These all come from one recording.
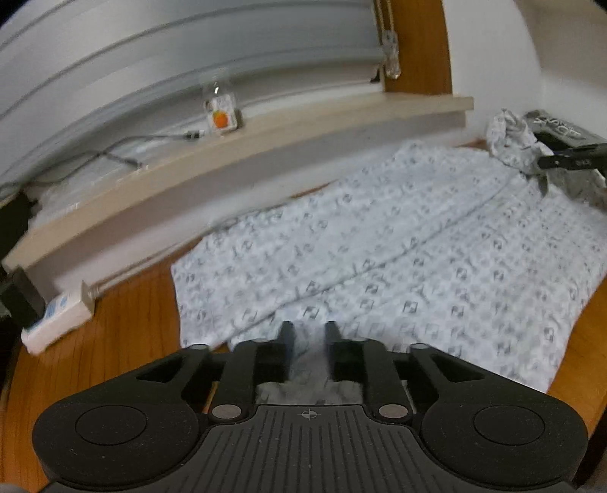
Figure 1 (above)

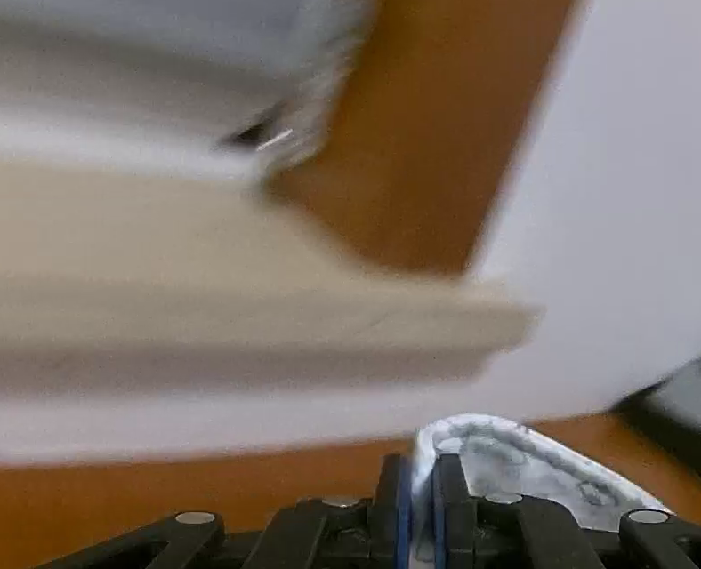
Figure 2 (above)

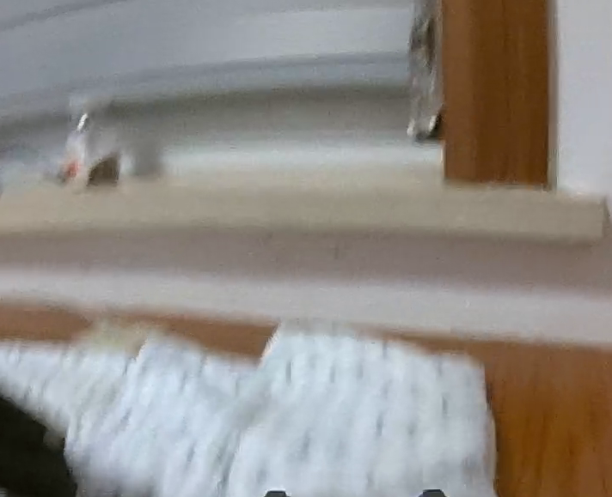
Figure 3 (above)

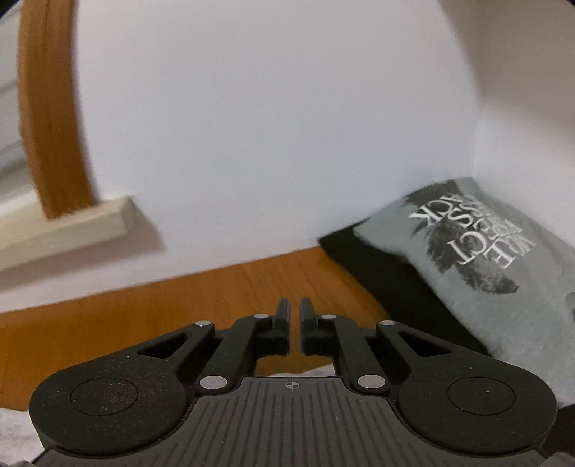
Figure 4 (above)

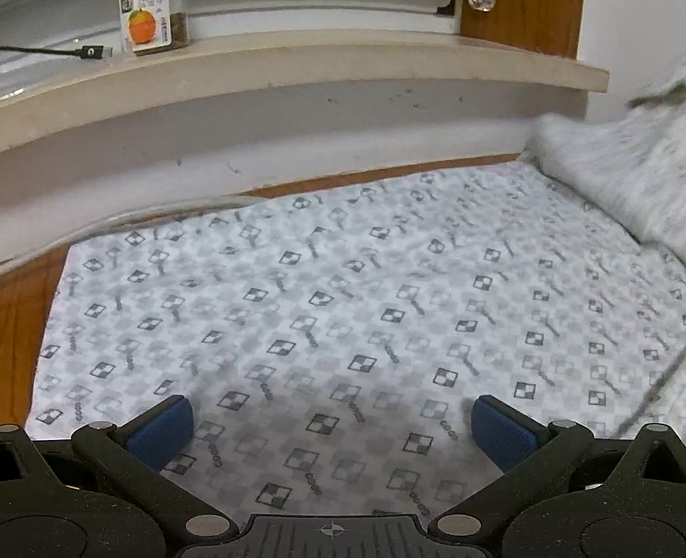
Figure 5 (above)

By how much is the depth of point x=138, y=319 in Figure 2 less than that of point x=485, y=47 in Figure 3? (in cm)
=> 17.9
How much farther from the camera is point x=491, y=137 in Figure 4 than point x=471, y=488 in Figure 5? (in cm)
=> 23.2
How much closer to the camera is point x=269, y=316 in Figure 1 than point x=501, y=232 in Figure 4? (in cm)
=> 6.0
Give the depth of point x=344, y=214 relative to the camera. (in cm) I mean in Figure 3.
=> 46.2
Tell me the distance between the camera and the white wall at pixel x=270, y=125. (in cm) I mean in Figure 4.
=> 26.7
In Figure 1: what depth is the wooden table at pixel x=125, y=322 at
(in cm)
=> 24.4
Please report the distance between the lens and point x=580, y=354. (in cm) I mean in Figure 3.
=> 46.0
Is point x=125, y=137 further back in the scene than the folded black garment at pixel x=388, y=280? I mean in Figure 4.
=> Nope.
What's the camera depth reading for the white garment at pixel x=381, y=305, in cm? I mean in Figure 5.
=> 20.4
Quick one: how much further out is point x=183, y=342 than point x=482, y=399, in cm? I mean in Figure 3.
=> 15.7
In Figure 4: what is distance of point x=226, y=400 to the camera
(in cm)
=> 5.0
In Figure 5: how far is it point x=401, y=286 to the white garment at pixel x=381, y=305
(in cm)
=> 1.8
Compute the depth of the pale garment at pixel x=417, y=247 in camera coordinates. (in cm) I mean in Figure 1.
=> 25.4
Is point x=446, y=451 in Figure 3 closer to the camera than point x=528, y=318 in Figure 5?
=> Nope.
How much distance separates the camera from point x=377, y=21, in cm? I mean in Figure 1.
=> 36.4
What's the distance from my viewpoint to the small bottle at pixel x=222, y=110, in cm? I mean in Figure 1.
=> 30.8
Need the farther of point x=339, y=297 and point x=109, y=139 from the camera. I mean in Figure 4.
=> point x=339, y=297
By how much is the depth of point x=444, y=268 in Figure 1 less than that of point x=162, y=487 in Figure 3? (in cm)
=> 6.0
